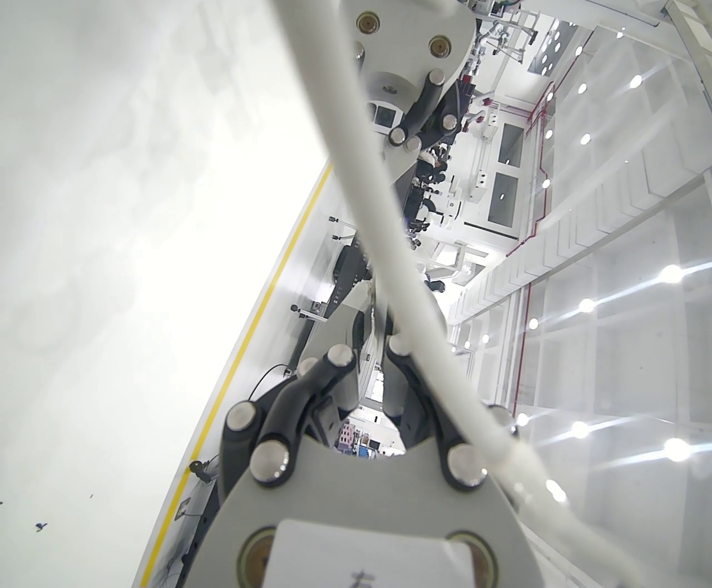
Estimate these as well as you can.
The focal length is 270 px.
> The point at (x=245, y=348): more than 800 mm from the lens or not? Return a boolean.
true
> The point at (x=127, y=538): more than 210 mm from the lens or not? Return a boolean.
true
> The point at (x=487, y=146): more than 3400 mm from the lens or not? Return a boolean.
true
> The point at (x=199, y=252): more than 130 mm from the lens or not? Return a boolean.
true
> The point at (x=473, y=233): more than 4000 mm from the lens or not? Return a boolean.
true
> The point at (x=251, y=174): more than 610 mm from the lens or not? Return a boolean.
false
